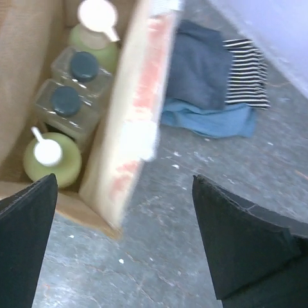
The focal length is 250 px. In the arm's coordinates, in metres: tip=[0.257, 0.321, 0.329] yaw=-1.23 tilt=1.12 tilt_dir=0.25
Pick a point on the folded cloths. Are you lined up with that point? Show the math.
Folded cloths: at (210, 83)
Spot straight below the gripper: (107, 193)
Error right in the picture ≈ 0.217 m
Error up in the picture ≈ 0.225 m
Picture right, in the arm's axes = (cos(yaw), sin(yaw)) = (cos(-1.23), sin(-1.23)) = (0.334, -0.942)
Picture up, in the arm's axes = (-sin(yaw), cos(yaw)) = (0.942, 0.334)
Move = error right × picture right + error up × picture up = 0.217 × (0.334, -0.942) + 0.225 × (0.942, 0.334) = (0.284, -0.129) m
New position = tip + move = (0.257, 0.321) + (0.284, -0.129) = (0.541, 0.192) m
Length of the move = √(0.284² + (-0.129)²) = 0.312 m
Lined up (within 0.02 m)? 0.312 ≥ 0.02, so no
